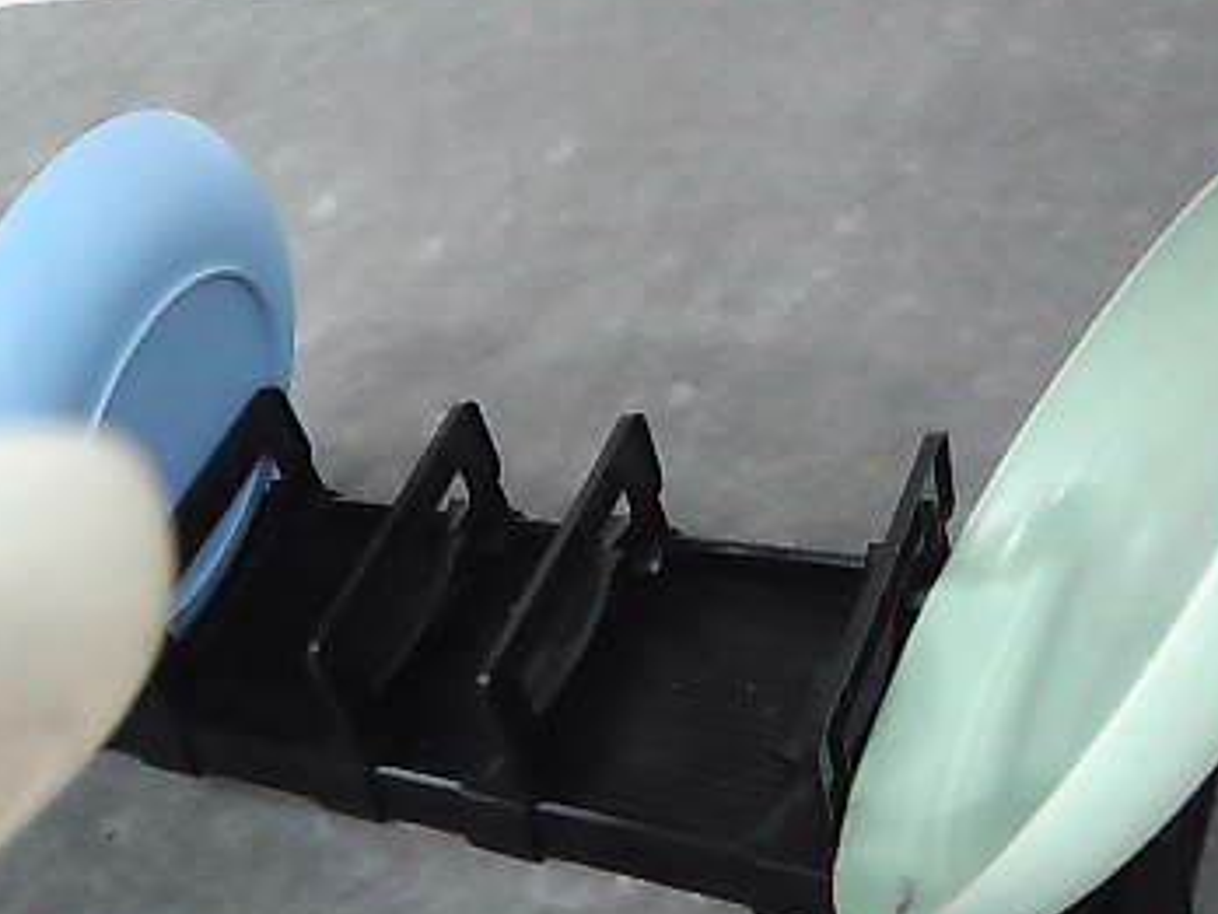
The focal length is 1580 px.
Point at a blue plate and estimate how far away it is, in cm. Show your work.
Pixel: (127, 299)
Edges: (96, 422), (172, 112)
Size in the image = √((172 - 96)² + (422 - 112)²) = 319 px
Real size ≈ 9.7 cm
Depth = focal length · real size / size in the image = 1580 · 9.7 / 319 = 48.0 cm
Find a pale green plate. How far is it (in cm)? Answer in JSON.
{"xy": [1058, 695], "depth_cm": 38.5}
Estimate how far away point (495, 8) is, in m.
0.799
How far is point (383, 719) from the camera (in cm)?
48.6
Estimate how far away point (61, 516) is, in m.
0.347
